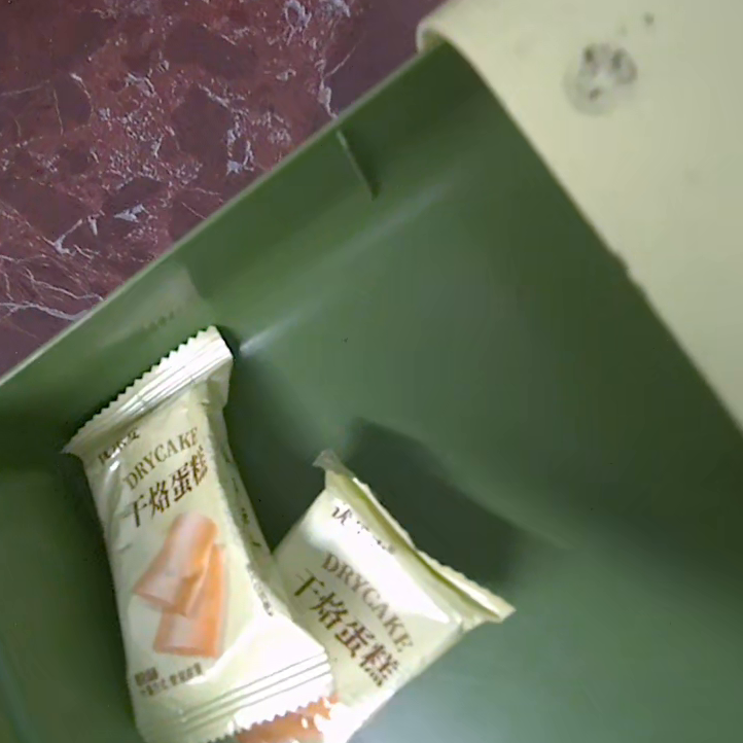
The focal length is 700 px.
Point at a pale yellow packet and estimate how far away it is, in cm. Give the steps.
Location: (223, 662)
Edge pixels: (134, 383), (244, 729)
Span in the image = √((244 - 134)² + (729 - 383)²) = 363 px
Actual span ≈ 8.5 cm
Depth = focal length × actual span / span in the image = 700 × 8.5 / 363 = 16.4 cm
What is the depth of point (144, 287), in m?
0.152
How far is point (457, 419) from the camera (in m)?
0.170
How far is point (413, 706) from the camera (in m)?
0.174
